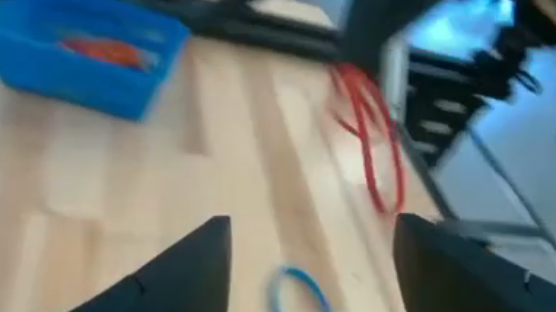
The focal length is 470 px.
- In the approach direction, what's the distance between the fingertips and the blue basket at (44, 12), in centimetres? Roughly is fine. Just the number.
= 38
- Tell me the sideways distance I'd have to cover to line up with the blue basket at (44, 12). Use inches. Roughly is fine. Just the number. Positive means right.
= -9
